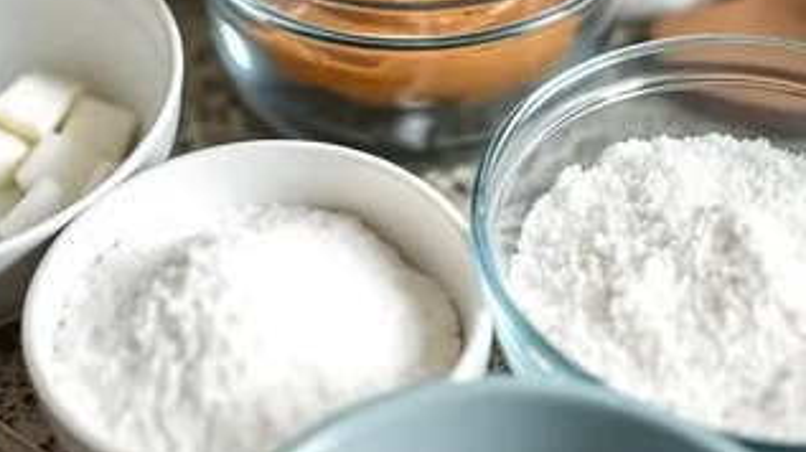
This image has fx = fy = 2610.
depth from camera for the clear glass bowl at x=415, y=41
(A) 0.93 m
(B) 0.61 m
A

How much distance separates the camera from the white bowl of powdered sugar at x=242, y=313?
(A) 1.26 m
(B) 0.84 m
B

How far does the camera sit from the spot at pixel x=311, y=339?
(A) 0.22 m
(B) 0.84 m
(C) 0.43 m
B

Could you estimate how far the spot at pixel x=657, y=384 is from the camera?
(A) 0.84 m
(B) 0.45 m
A

